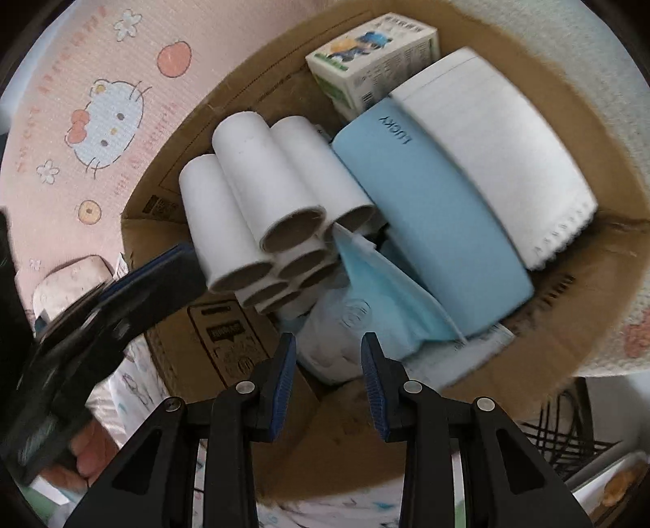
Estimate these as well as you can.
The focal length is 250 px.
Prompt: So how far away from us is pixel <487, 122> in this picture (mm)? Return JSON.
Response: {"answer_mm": 105}

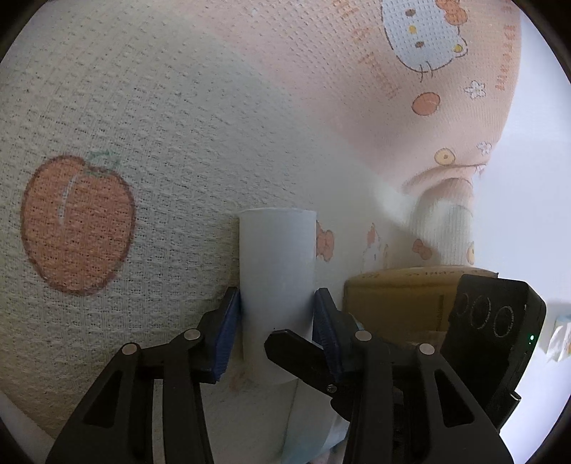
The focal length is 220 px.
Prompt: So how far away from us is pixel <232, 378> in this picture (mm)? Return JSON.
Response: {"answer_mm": 121}

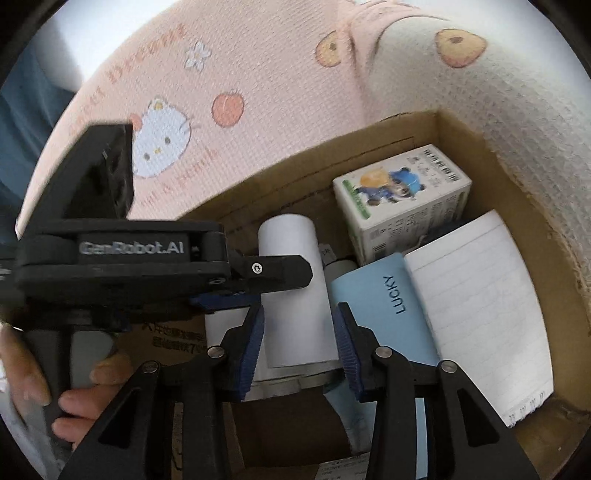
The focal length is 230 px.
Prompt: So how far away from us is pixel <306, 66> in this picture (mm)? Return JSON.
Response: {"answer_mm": 269}

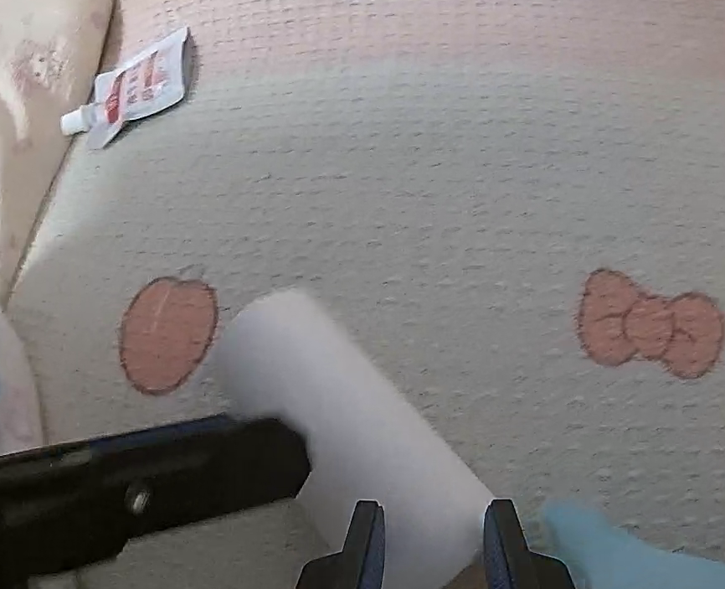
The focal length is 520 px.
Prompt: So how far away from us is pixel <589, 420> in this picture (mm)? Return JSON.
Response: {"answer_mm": 157}

